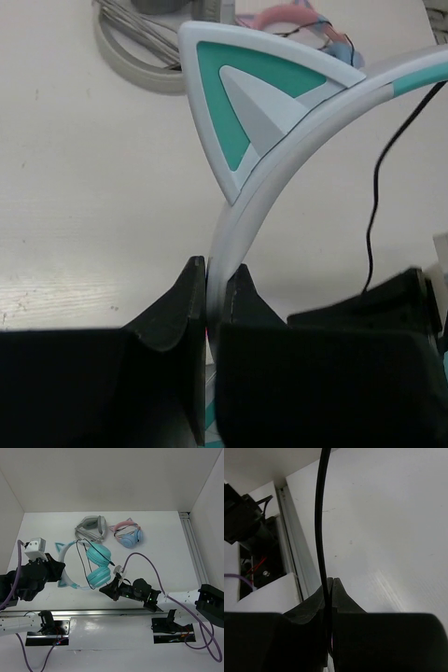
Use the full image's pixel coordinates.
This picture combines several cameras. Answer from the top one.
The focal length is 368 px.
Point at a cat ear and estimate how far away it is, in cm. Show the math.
Position in the image: (240, 102)
Edges: (186, 22), (291, 132)
Apparent size = √((291 - 186)² + (132 - 22)²) = 152 px
True size ≈ 4.0 cm
Depth = focal length · true size / apparent size = 368 · 4.0 / 152 = 9.7 cm
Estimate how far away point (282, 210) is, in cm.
55.9
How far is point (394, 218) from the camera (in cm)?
63.1
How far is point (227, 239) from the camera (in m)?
0.116
